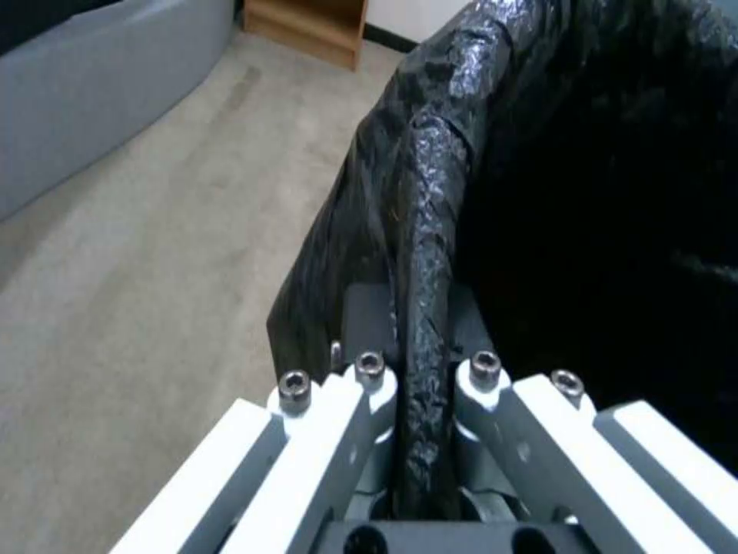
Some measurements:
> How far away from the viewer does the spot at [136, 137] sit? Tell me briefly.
78.6 centimeters or so.
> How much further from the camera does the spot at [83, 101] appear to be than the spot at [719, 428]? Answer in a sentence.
I'd say 44.6 centimeters.
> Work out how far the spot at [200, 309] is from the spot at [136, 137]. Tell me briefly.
approx 39.4 centimeters
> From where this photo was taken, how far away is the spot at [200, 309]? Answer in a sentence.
It's about 59.0 centimeters away.
